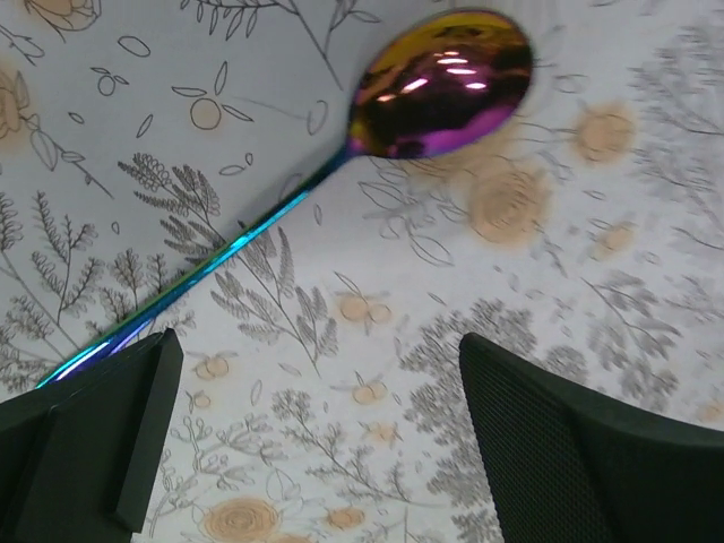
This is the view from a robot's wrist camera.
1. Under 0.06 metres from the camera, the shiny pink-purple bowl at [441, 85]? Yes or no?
No
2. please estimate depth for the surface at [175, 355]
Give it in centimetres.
Roughly 14.1 centimetres.
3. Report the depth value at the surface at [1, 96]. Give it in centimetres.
Roughly 12.8 centimetres.
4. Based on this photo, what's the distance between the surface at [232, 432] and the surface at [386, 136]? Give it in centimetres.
My estimate is 14.4 centimetres.
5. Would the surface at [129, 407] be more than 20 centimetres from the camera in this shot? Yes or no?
No
